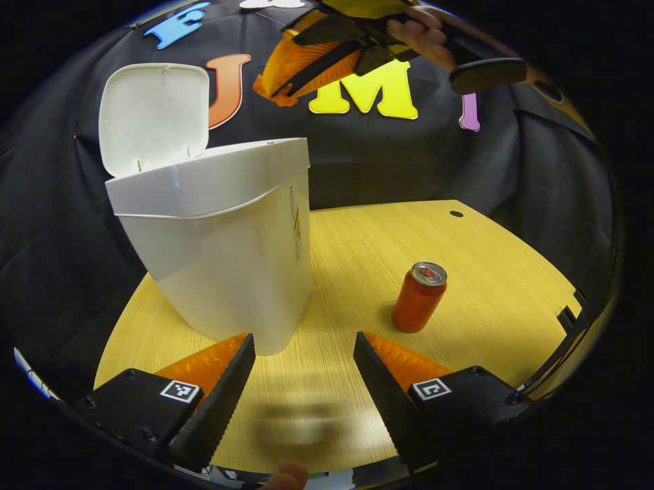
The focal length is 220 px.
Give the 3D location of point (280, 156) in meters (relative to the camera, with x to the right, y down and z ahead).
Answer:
(-0.038, -0.085, 0.167)

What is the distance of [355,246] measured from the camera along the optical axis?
0.52 metres

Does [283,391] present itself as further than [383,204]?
No

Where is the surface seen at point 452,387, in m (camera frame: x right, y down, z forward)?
(0.055, 0.067, 0.062)

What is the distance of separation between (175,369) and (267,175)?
0.518 ft

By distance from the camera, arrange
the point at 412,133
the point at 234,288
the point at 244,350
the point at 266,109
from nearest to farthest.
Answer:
1. the point at 244,350
2. the point at 234,288
3. the point at 266,109
4. the point at 412,133

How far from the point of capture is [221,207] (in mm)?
128

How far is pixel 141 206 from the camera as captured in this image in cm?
13.3

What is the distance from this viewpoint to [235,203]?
133mm

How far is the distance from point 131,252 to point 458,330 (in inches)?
36.87

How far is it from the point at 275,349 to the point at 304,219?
0.20 m

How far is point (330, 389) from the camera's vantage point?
0.22m

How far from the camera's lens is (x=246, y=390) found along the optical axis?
211mm

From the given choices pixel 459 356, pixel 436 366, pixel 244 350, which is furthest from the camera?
pixel 459 356

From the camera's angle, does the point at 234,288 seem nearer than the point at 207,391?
No

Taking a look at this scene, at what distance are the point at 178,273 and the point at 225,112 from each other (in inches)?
19.92

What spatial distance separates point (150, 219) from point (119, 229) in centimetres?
63.2

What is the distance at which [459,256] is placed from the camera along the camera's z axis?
467mm

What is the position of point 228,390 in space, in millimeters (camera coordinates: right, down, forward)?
(-46, 80, 75)

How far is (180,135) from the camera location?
0.23m

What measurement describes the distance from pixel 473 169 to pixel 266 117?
766mm

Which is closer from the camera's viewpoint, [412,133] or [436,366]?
[436,366]

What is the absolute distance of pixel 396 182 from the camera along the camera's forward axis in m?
0.68
